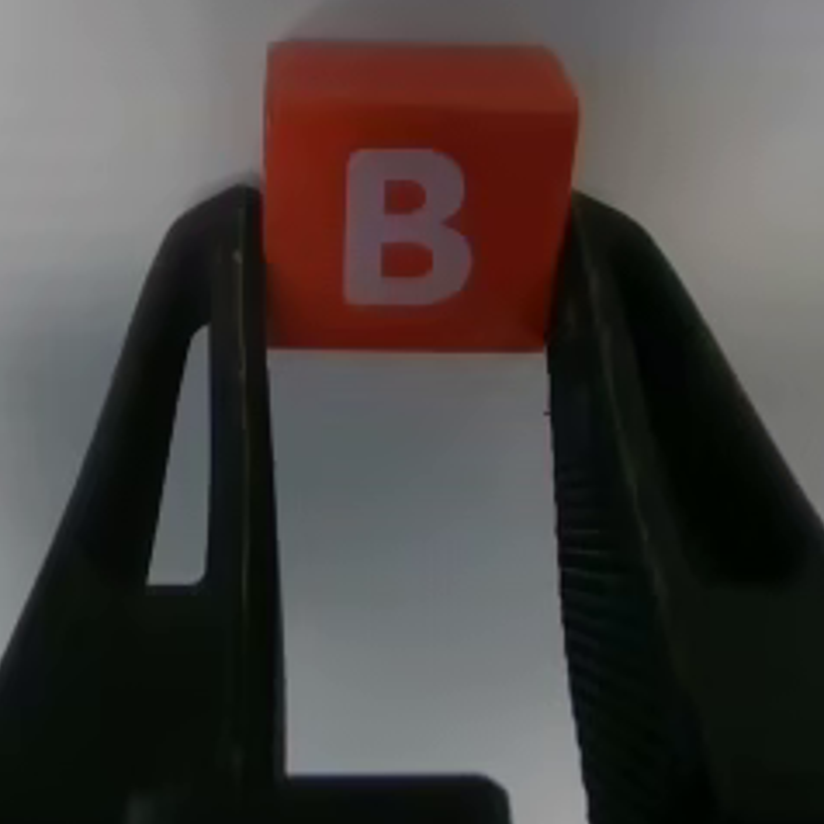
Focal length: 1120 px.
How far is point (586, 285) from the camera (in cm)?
10.4
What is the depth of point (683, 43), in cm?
12.0
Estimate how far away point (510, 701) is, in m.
0.171
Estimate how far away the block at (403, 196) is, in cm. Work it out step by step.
True size ≈ 2.9 cm
Edges: (263, 194), (568, 199)
Size in the image = √((568 - 263)² + (199 - 194)²) = 305 px
Distance from the camera = focal length × true size / size in the image = 1120 × 2.9 / 305 = 10.6 cm
